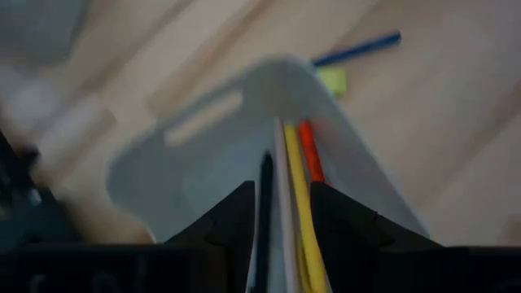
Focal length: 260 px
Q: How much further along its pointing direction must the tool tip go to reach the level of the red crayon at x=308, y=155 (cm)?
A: roughly 9.0 centimeters
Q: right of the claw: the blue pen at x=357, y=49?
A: yes
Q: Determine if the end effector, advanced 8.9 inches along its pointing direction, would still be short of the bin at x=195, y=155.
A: no
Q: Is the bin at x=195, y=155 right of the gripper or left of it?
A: left
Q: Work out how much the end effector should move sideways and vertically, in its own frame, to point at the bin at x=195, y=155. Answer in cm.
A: left 6.3 centimeters, down 2.0 centimeters
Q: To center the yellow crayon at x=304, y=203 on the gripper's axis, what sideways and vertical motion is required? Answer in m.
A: right 0.018 meters, down 0.040 meters
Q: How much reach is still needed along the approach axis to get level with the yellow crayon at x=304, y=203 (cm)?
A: roughly 5.9 centimeters
